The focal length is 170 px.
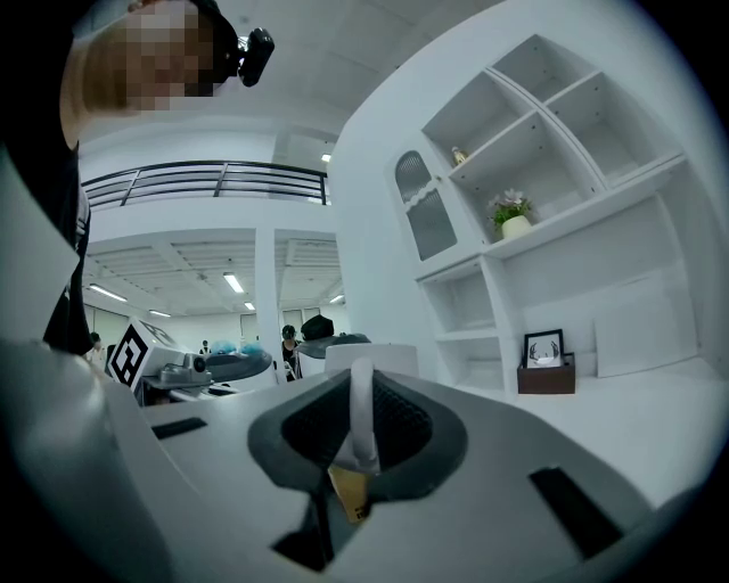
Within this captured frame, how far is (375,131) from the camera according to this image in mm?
1286

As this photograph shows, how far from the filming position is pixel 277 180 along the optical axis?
7.547ft

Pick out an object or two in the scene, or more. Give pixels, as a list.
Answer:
- thin handle (361, 410)

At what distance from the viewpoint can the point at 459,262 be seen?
0.545m

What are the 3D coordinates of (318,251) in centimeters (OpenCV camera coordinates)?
(-83.7, -65.2, 289.0)

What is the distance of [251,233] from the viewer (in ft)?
5.858

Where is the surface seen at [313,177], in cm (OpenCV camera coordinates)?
(-92.6, -196.3, 264.6)

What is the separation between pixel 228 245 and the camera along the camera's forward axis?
2197mm

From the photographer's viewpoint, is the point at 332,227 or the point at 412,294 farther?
the point at 332,227

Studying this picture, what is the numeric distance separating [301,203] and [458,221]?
7.159 feet

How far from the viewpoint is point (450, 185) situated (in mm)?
526

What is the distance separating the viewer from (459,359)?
701 millimetres

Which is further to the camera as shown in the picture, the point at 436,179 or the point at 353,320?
the point at 353,320

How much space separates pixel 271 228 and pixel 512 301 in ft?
7.315

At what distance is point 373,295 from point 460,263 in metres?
0.994

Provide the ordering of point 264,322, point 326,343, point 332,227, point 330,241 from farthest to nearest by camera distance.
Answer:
point 330,241 → point 332,227 → point 264,322 → point 326,343

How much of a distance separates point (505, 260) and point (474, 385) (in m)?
0.538

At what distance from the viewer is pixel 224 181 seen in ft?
5.955
